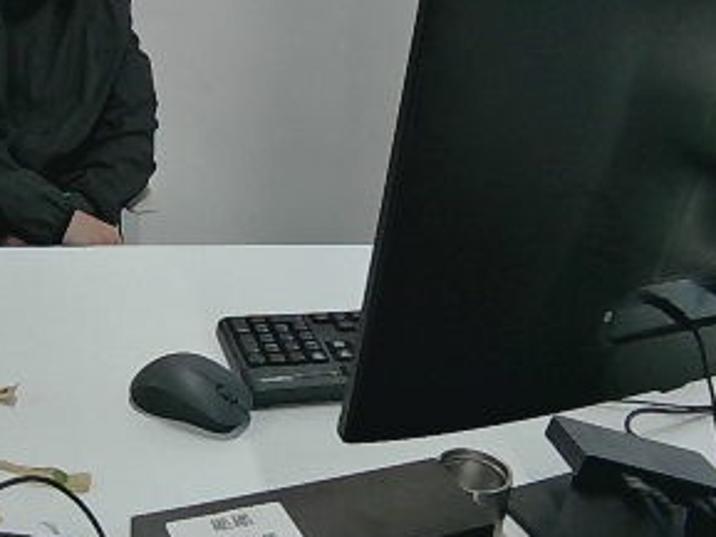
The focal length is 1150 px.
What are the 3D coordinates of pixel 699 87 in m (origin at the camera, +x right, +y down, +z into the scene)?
(0.198, -0.105, 0.687)

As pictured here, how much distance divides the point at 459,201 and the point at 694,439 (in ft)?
1.603

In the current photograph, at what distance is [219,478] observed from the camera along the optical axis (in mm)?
880

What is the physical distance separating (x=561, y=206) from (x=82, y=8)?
1245 millimetres

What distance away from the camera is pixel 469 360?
2.325ft

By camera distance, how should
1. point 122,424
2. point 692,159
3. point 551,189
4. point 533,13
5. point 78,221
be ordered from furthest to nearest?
point 78,221
point 122,424
point 692,159
point 551,189
point 533,13

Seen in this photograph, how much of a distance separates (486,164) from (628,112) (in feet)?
0.307

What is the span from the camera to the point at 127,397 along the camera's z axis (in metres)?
0.964

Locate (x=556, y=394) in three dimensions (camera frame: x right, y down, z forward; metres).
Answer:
(0.129, 0.083, 0.764)

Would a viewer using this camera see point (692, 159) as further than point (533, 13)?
Yes

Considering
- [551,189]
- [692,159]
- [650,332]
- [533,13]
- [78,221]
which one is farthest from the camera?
[78,221]

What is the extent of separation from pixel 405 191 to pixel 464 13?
0.326 ft

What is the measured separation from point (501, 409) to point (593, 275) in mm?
104

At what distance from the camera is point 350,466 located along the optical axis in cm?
91.7

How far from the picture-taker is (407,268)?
0.650 metres

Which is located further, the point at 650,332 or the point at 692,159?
the point at 650,332

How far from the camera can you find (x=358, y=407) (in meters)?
0.694

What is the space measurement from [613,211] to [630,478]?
0.816 ft

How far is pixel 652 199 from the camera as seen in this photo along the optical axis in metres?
0.713

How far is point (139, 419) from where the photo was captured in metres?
0.939

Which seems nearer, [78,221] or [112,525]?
[112,525]

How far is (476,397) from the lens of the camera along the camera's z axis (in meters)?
0.730

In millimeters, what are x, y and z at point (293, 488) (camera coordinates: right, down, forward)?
(-43, 148, 768)
